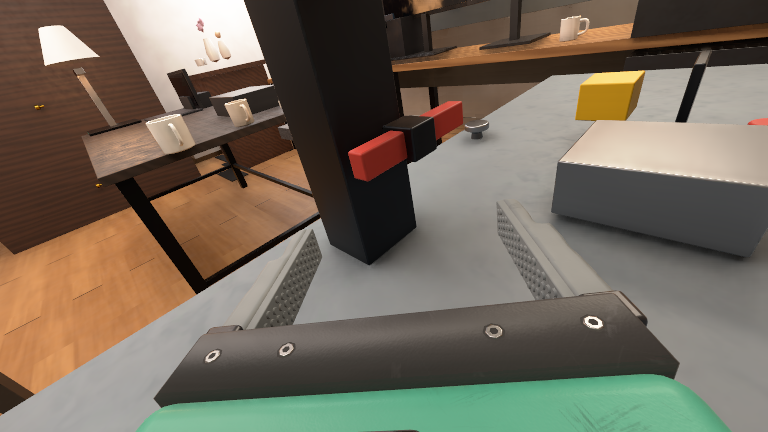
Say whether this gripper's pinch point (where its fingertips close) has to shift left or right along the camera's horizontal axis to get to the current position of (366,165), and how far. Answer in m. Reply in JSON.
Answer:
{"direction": "left", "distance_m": 0.023}

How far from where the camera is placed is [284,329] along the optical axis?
0.264 ft

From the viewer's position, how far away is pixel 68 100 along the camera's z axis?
2.345 metres

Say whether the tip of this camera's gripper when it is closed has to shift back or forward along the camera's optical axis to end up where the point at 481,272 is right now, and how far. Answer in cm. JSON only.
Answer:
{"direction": "forward", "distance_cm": 10.4}

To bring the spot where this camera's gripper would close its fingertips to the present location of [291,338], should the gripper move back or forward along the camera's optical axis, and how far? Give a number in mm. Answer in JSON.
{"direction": "back", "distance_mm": 87}

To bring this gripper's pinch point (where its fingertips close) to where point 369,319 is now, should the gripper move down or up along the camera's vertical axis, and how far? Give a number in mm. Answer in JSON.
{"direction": "down", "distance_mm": 19}

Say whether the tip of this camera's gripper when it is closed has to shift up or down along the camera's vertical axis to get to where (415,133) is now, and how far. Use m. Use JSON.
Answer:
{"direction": "up", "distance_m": 0.071}

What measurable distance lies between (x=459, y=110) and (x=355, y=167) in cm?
12.4

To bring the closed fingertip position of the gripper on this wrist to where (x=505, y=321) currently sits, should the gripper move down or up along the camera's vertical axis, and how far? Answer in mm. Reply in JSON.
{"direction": "down", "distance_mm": 16}

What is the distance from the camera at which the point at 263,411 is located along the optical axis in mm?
60

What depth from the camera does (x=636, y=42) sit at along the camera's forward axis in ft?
3.490

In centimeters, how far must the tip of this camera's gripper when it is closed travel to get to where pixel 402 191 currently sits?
15.0

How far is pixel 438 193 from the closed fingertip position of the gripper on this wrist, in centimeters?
25.3

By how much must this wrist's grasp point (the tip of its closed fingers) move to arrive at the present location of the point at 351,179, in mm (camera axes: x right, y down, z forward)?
(-39, -40, 92)

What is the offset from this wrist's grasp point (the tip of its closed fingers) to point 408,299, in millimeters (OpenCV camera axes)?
(11, 65, 93)

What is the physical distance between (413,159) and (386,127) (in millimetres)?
34

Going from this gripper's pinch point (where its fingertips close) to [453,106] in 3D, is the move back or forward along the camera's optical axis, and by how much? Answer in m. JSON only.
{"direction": "forward", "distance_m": 0.099}

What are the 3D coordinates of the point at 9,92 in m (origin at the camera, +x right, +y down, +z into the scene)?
(-2.722, -0.898, 2.135)

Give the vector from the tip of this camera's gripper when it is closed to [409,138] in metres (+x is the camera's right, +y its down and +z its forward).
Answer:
(0.009, -0.067, 0.060)

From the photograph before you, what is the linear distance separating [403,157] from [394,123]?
0.030 metres
